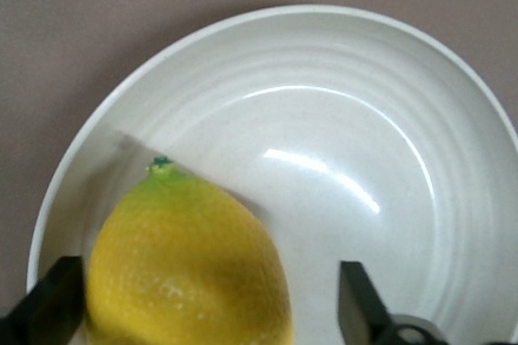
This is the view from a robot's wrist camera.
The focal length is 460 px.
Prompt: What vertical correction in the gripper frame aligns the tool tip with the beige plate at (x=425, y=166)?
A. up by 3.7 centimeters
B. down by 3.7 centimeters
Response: A

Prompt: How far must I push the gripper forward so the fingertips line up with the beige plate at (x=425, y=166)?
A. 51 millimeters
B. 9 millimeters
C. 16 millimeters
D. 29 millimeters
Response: D

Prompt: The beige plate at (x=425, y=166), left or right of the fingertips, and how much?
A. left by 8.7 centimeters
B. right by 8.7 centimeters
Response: B

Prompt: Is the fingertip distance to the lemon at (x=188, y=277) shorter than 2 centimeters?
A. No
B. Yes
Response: A

